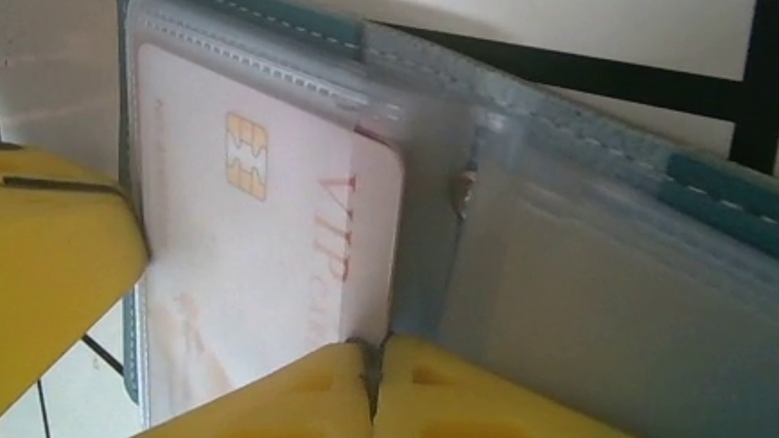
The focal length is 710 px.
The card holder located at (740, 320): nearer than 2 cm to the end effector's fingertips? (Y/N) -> N
